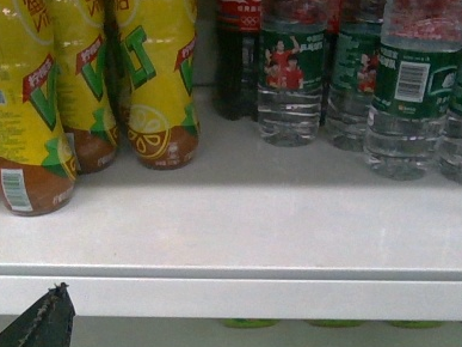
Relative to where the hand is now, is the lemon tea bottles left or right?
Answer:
left
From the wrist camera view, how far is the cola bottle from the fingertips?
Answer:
about 44.1 centimetres
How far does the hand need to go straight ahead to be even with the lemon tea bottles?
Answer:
about 24.7 centimetres
